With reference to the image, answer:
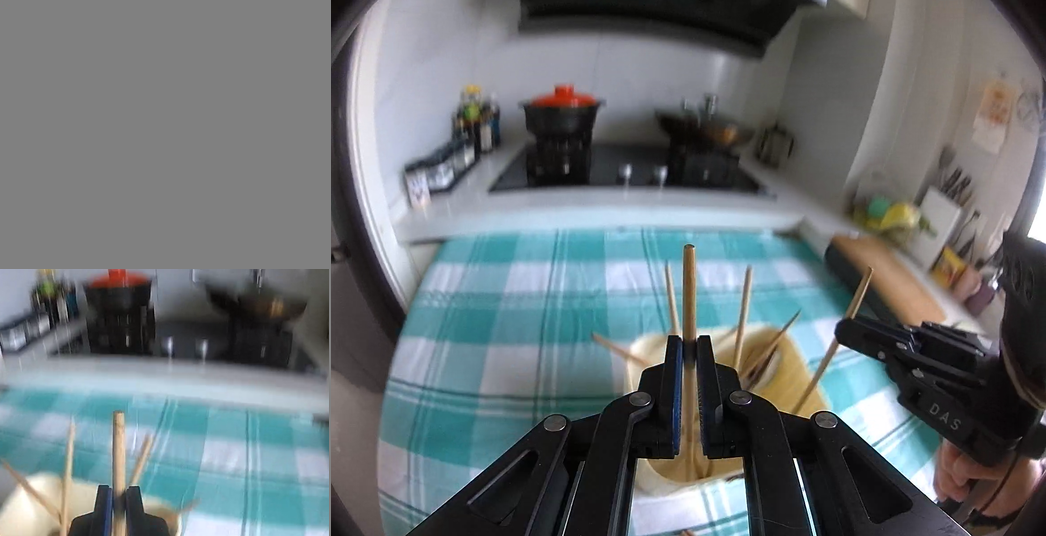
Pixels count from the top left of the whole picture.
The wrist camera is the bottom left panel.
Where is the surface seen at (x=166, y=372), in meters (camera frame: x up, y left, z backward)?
(0.067, -0.006, -0.608)

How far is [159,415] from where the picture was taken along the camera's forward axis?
55.5 centimetres

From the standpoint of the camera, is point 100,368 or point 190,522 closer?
point 190,522

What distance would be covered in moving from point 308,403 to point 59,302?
952 mm

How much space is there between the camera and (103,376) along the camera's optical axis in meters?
0.603

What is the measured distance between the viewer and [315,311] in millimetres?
935

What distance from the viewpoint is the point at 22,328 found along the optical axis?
0.775 meters

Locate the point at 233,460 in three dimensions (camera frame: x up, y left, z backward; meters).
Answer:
(-0.098, -0.122, -0.448)

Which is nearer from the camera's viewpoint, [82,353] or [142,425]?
[142,425]

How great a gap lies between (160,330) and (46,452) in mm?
575

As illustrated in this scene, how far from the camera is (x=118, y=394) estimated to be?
614mm

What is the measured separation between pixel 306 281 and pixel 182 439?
0.871 m

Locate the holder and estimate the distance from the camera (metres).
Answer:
(35,513), 0.231 metres

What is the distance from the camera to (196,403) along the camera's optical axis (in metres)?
0.591

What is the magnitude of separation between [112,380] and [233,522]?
1.321 ft

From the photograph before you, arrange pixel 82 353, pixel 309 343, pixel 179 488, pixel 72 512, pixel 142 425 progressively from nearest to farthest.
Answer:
pixel 72 512 < pixel 179 488 < pixel 142 425 < pixel 82 353 < pixel 309 343

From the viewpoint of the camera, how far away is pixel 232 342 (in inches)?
29.49

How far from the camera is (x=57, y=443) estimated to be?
47.7cm
